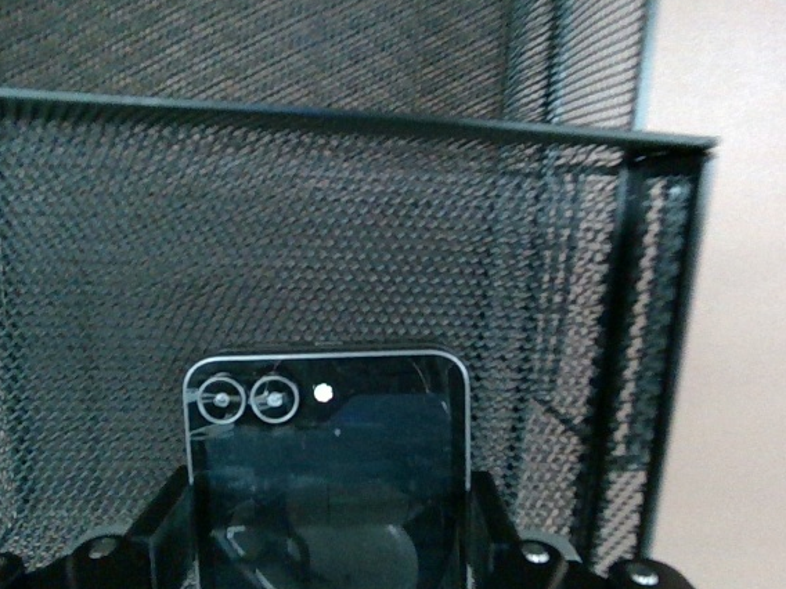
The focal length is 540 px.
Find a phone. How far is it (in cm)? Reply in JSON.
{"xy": [330, 454], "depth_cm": 13.6}
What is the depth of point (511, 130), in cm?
11.8
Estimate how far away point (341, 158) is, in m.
0.257
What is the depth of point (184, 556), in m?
0.131
